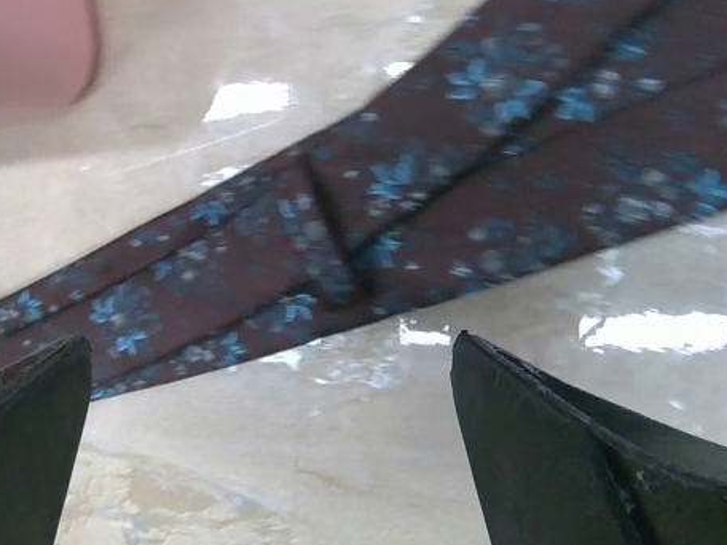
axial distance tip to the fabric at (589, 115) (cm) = 6.1
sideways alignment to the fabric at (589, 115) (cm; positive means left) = -8.8
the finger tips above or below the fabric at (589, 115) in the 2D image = below
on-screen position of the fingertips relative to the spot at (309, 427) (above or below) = above
